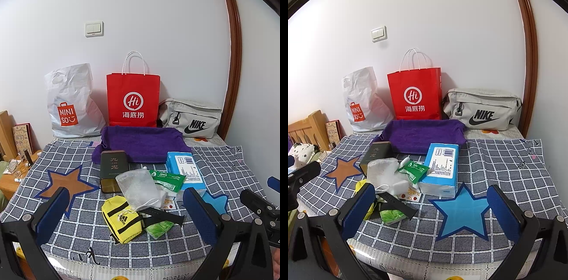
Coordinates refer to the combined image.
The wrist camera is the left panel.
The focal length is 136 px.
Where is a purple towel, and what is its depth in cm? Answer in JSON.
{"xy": [140, 142], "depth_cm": 57.2}
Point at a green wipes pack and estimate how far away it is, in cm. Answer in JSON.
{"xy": [167, 177], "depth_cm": 34.9}
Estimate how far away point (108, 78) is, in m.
0.505
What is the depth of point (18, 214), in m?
0.256
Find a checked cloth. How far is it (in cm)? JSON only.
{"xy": [228, 170], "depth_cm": 41.8}
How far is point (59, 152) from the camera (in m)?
0.500
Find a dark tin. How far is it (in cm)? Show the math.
Pixel: (113, 170)
Edge pixels: (99, 172), (124, 172)
Span in pixels = 124 - 99 = 25 px
Actual span ≈ 6.5 cm
Distance from the camera = focal length · actual span / span in pixels = 136 · 6.5 / 25 = 35.4 cm
